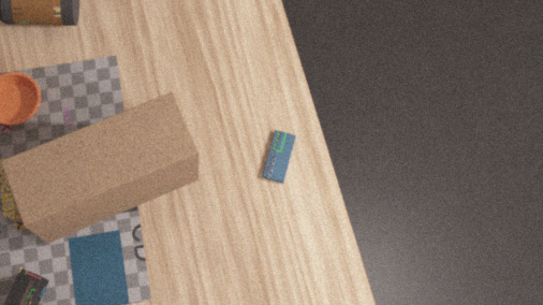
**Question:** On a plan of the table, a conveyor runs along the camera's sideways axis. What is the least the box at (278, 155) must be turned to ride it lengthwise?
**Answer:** 75°.

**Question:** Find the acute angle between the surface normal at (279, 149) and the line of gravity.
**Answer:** 0°.

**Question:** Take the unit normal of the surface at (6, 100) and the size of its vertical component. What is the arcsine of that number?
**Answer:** 90°.

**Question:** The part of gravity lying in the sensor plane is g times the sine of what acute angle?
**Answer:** 15°.

